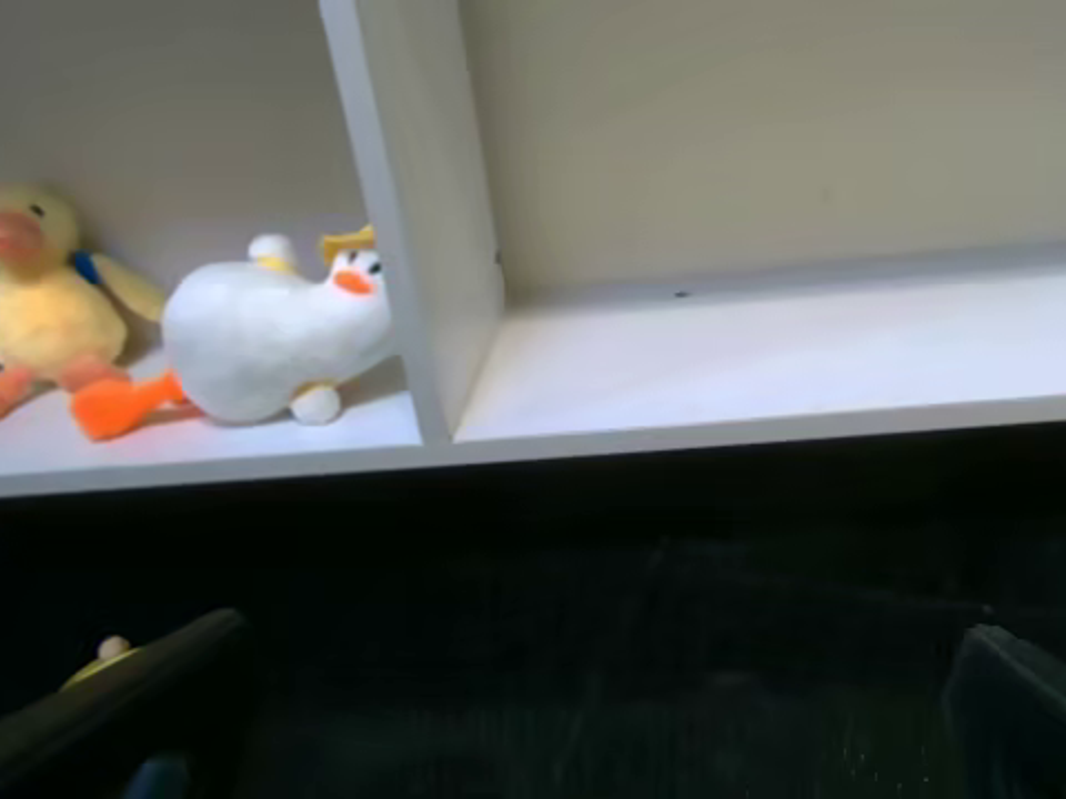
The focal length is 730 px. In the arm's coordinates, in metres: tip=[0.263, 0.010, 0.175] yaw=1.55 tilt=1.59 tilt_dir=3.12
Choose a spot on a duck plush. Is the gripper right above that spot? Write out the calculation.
Duck plush: at (43, 296)
Where the gripper would land: below the image
Offset right in the image ≈ -0.321 m
Offset up in the image ≈ 0.302 m
Image right, in the arm's axes = (cos(yaw), sin(yaw)) = (cos(1.55), sin(1.55)) = (0.021, 1.000)
Image up, in the arm's axes = (-sin(yaw), cos(yaw)) = (-1.000, 0.021)
Move = offset right × image right + offset up × image up = -0.321 × (0.021, 1.000) + 0.302 × (-1.000, 0.021) = (-0.309, -0.315) m
New position = tip + move = (0.263, 0.010) + (-0.309, -0.315) = (-0.046, -0.305) m
Length of the move = √((-0.309)² + (-0.315)²) = 0.441 m
Lined up (within 0.02 m)? 0.441 ≥ 0.02, so no
